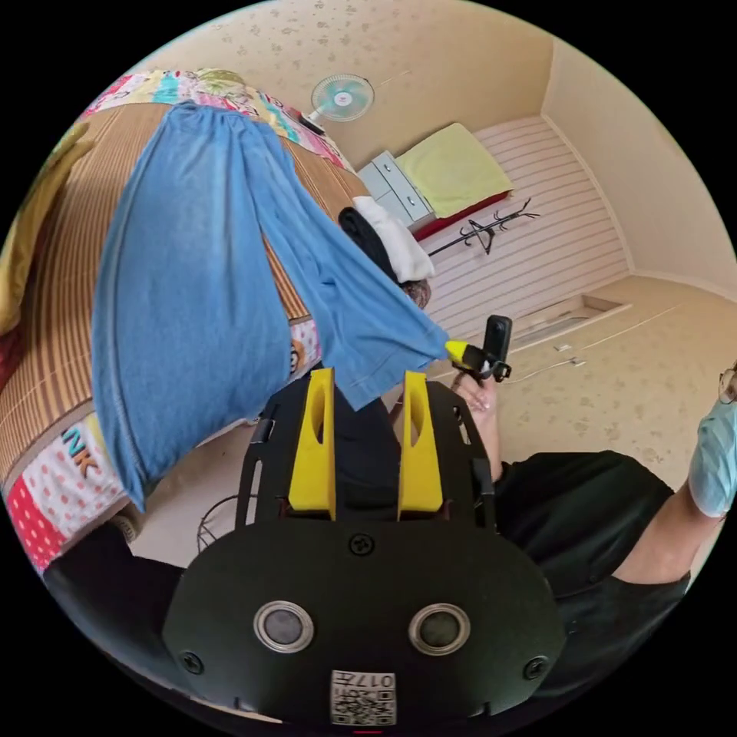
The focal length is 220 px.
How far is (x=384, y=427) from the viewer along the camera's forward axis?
466mm

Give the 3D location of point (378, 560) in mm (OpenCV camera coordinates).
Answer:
(1, 46, 43)

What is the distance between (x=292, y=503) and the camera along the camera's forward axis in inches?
2.38

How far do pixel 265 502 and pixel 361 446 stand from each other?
1.300ft

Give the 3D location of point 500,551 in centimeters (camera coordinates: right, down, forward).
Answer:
(3.5, 4.8, 4.2)

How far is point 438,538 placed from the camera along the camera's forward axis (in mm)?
47

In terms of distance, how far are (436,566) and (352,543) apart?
2.3cm

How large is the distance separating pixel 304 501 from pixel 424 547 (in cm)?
3.9

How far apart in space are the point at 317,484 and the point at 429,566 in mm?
43

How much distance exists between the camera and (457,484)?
2.62 inches

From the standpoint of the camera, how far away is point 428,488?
0.066 meters

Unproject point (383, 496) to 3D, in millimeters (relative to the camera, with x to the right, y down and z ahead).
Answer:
(20, 243, 401)

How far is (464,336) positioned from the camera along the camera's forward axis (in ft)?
8.666

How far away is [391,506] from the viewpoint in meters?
0.388

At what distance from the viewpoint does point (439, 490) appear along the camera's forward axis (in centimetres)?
6.5

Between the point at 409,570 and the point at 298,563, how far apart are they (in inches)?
1.10

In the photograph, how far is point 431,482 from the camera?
68 mm
